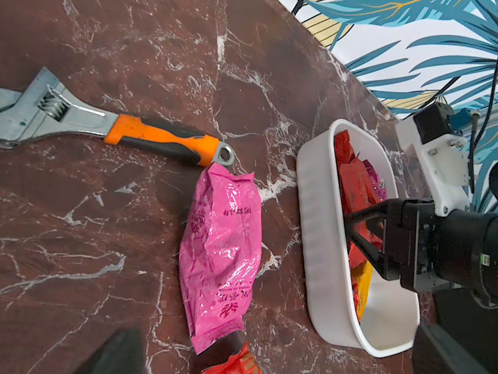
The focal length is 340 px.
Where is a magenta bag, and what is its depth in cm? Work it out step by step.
Location: (222, 236)
Edges: (180, 252), (257, 270)
Span in pixels = √((257 - 180)² + (270 - 252)²) = 79 px
Physical span ≈ 6.2 cm
Distance = focal length · physical span / span in pixels = 340 · 6.2 / 79 = 26.7 cm
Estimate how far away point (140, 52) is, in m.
0.30
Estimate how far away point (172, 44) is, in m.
0.34
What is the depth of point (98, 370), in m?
0.07
